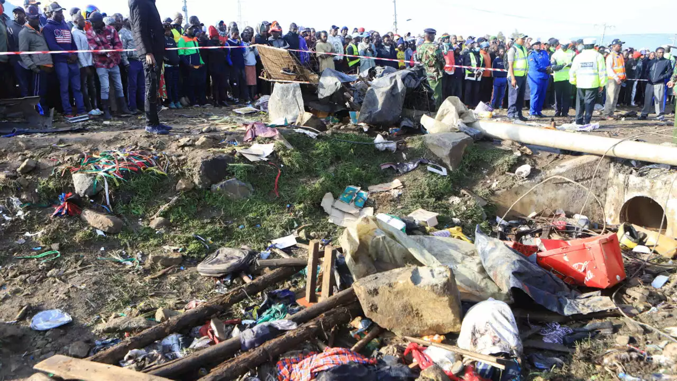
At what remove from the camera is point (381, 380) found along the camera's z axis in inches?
115

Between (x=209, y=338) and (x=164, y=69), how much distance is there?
7.08 metres

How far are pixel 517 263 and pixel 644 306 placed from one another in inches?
49.0

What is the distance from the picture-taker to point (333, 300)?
3627mm

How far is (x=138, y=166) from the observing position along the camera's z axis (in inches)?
208

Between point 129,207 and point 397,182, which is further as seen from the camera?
point 397,182

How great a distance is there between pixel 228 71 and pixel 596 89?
7.65 metres

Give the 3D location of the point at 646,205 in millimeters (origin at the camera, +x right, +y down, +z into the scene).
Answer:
(4479, 212, 6633)

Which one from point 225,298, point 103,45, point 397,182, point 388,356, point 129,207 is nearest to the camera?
point 388,356

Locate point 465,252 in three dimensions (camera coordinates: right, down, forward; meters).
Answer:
(1.27, 0.61, 4.54)

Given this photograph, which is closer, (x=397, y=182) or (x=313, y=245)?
(x=313, y=245)

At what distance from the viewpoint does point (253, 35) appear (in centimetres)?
1062

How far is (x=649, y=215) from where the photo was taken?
661cm

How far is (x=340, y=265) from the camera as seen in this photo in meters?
4.09

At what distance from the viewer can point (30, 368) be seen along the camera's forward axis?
3.16m

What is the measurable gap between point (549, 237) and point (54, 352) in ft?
17.2

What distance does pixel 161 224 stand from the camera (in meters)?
4.93

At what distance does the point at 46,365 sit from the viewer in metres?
2.91

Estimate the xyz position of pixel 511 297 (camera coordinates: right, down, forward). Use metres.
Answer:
(1.47, 0.91, 3.88)

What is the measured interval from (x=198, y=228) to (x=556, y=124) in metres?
8.08

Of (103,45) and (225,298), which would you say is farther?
(103,45)

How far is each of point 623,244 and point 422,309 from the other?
356 cm

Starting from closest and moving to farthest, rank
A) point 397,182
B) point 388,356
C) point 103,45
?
point 388,356 → point 397,182 → point 103,45
